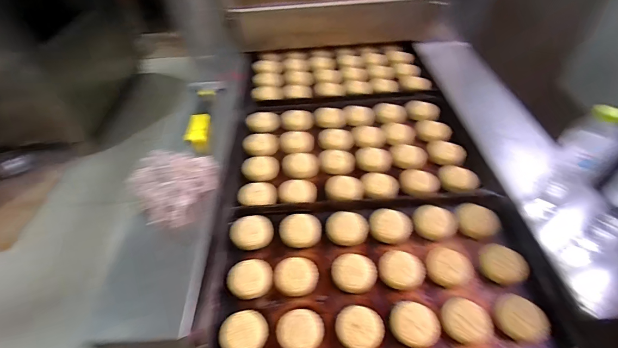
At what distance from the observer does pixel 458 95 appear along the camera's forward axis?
39.49 inches

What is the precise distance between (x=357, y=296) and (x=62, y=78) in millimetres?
2526

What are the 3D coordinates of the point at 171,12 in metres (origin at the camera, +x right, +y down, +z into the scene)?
(-0.506, -0.592, 1.189)

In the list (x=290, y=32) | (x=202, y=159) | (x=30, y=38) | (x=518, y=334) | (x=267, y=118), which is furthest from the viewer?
(x=30, y=38)

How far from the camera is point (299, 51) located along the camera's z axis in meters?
1.238

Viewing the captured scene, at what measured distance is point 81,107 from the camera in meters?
2.312

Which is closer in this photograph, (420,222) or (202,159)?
(420,222)

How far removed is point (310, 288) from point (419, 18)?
99.1 centimetres

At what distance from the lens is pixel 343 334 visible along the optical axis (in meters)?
0.542

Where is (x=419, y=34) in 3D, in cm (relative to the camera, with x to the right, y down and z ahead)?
(39.6, -50.1, 116.4)

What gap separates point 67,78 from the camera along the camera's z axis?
2223 millimetres

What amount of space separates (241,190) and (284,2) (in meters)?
0.700

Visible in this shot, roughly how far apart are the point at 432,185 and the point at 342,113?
1.140 ft

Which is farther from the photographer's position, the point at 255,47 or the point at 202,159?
the point at 255,47

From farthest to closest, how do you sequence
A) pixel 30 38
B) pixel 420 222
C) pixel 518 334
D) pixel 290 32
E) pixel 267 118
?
pixel 30 38
pixel 290 32
pixel 267 118
pixel 420 222
pixel 518 334

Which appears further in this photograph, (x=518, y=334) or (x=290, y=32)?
(x=290, y=32)

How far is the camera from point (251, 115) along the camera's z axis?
0.969 m

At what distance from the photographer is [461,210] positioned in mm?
679

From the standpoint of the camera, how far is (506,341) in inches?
21.59

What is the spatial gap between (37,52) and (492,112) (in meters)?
2.559

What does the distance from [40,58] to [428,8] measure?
7.576ft

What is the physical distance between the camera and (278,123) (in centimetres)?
95.4

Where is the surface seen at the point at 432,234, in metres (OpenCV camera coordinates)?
(0.246, 0.121, 0.645)
